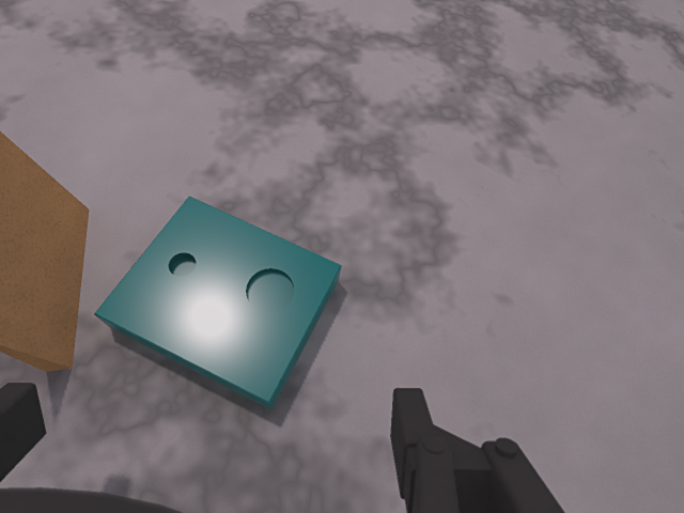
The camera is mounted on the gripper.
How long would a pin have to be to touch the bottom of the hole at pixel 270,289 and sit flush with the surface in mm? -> Approximately 3 mm.
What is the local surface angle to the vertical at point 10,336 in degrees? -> Approximately 10 deg.
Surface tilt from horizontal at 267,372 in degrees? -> Approximately 0 deg.
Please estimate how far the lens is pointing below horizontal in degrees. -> Approximately 62 deg.
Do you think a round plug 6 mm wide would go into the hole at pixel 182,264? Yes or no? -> Yes.
